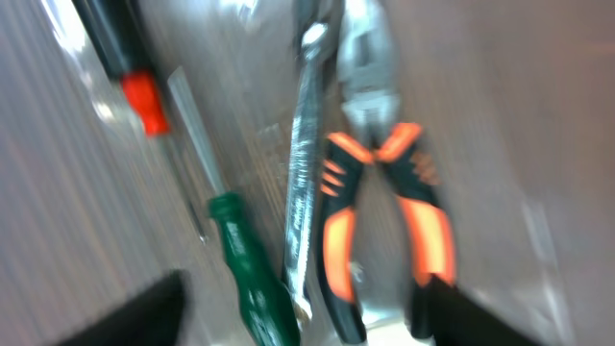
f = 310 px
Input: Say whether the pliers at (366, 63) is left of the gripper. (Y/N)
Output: N
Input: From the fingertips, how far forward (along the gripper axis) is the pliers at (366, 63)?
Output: 5.8 cm
